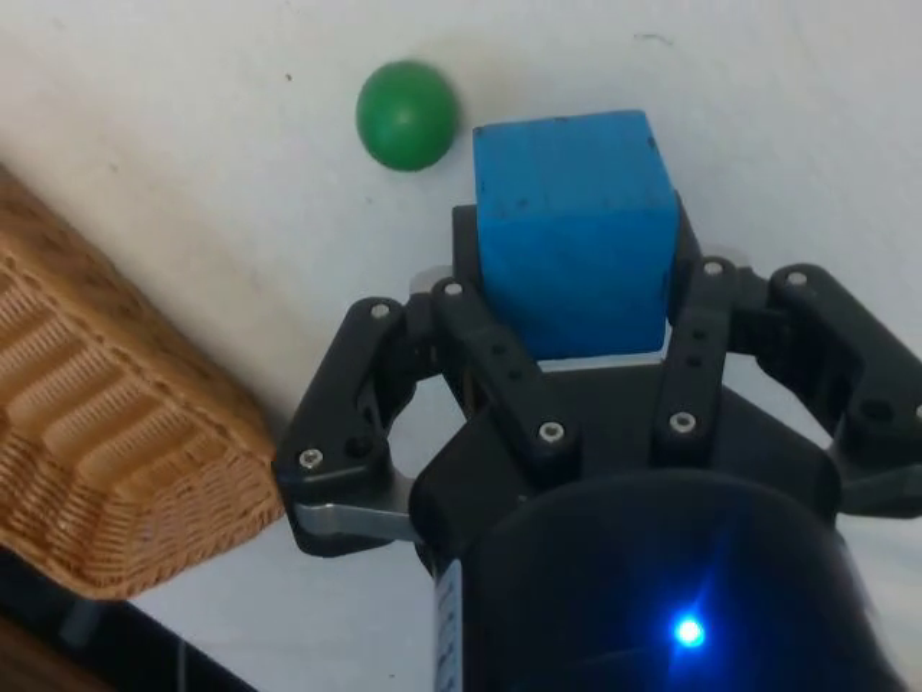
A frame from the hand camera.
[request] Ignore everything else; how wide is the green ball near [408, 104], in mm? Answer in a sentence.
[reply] The estimated width of the green ball near [408, 104] is 42 millimeters.
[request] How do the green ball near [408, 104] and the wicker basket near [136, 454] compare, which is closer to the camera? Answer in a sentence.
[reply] Out of the green ball near [408, 104] and the wicker basket near [136, 454], closest to the camera is the green ball.
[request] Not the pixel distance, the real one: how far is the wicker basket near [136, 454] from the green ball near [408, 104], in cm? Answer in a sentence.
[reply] The estimated distance from the green ball near [408, 104] to the wicker basket near [136, 454] is 30.3 centimeters.
